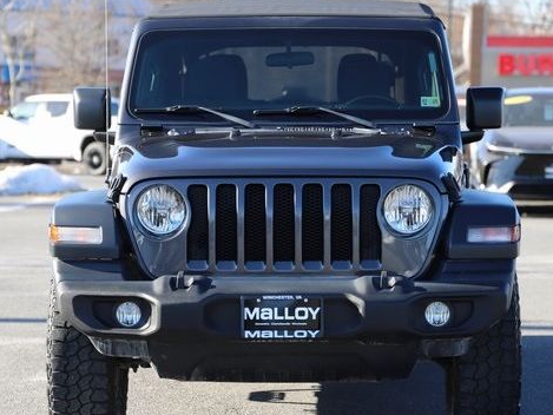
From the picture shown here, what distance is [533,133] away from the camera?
759 inches

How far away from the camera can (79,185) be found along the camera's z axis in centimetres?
2552

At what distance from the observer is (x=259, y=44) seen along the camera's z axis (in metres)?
7.72

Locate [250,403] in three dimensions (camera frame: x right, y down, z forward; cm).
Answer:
(-14, 103, 753)

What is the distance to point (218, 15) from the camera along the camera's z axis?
7852mm

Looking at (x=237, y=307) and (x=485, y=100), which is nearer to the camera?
(x=237, y=307)

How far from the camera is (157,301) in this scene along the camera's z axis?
6.00m

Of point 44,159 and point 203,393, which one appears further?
point 44,159

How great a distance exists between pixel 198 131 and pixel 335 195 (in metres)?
1.27

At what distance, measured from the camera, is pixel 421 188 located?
20.4 feet

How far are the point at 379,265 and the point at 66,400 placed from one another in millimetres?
1519

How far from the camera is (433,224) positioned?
6.20 m

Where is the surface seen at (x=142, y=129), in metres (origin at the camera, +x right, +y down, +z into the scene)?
(-0.69, -0.40, 7.40)

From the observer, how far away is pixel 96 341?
6.24 metres

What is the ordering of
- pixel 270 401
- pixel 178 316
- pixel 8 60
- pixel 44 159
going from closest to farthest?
pixel 178 316 → pixel 270 401 → pixel 44 159 → pixel 8 60

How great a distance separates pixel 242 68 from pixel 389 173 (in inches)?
66.1

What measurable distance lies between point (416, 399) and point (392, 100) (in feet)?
5.25

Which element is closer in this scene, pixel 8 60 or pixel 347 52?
pixel 347 52

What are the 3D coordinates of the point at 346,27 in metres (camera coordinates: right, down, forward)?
(0.38, -0.97, 7.77)

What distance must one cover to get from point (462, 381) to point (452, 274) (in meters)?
0.57

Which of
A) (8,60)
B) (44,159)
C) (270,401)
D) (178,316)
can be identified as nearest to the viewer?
(178,316)

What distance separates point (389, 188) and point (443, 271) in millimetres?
430

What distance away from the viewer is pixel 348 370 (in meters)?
6.21
